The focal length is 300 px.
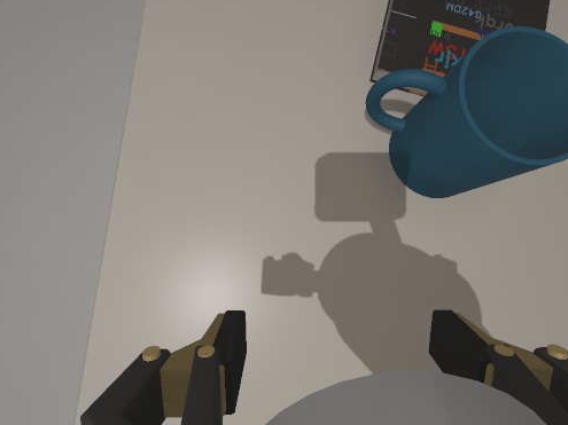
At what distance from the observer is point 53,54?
901 millimetres

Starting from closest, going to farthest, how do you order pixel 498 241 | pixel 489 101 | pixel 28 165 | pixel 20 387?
pixel 489 101 → pixel 498 241 → pixel 20 387 → pixel 28 165

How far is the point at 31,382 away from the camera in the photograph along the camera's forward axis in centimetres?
78.0

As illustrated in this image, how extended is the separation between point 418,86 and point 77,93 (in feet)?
3.337

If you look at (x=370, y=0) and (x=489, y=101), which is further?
(x=370, y=0)

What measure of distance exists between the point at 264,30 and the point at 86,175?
80.2cm

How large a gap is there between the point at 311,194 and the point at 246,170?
0.056 meters

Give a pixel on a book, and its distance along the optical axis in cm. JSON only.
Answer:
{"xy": [448, 29], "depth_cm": 24.8}

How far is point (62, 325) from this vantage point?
0.802 metres

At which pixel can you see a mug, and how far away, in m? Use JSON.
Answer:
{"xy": [503, 101], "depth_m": 0.216}

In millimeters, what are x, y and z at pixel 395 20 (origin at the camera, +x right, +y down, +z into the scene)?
(91, -157, 247)

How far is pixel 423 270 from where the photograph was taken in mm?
240

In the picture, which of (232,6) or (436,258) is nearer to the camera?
(436,258)

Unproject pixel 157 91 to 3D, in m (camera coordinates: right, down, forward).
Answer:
(-0.102, -0.099, 0.250)

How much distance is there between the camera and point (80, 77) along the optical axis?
0.896 meters

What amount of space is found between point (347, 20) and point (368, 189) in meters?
0.153

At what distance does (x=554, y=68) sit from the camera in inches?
6.97

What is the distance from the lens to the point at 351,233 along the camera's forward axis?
24.2cm

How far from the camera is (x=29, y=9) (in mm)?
916
